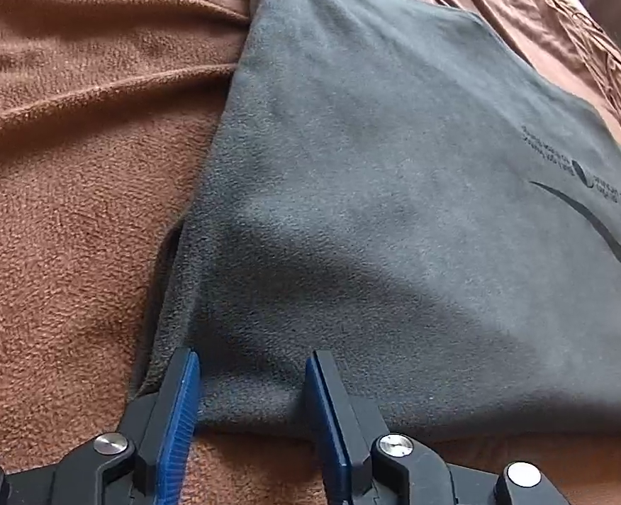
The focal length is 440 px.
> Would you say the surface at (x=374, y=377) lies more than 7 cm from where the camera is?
Yes
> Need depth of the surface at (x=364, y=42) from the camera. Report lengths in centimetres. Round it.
26 cm
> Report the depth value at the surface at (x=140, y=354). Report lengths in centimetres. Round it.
12 cm
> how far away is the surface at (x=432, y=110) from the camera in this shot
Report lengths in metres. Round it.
0.25 m
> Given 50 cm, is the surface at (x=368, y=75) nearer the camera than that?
Yes
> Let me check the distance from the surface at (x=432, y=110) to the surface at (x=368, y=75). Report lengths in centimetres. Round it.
5 cm
